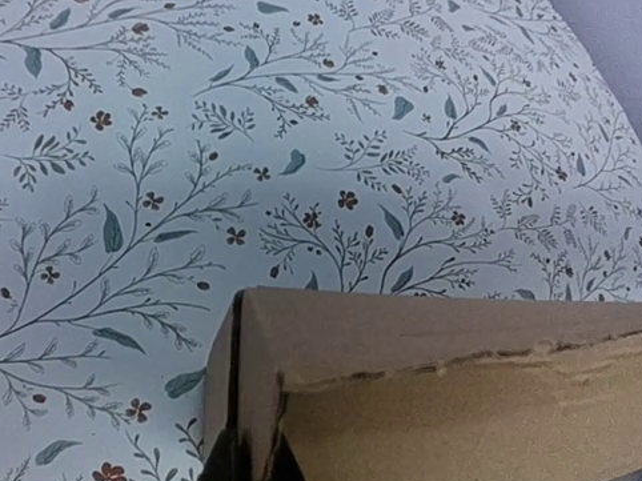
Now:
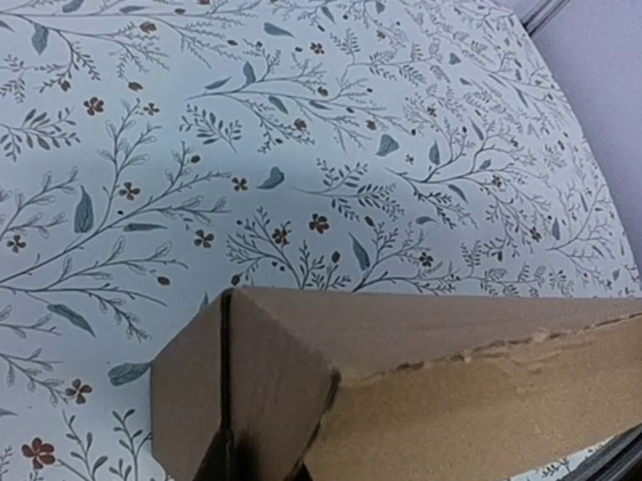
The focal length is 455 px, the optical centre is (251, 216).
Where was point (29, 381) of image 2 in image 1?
[88, 409]
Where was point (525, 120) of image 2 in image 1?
[533, 57]
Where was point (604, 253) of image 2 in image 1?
[630, 182]
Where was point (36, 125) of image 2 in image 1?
[47, 151]
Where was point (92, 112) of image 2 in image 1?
[101, 127]
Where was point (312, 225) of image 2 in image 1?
[341, 203]
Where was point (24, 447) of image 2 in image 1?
[95, 473]
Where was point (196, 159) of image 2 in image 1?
[214, 156]
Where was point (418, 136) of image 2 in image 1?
[431, 92]
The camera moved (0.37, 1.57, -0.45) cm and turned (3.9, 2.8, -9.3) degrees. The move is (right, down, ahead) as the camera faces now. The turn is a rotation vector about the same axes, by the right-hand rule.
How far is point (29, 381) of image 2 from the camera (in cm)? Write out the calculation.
Same point in image 1: (88, 409)
Lens distortion: too large to triangulate
Estimated depth ≈ 23.9 cm
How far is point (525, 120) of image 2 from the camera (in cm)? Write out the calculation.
Same point in image 1: (533, 57)
Lens distortion: too large to triangulate
Estimated depth ≈ 53.3 cm
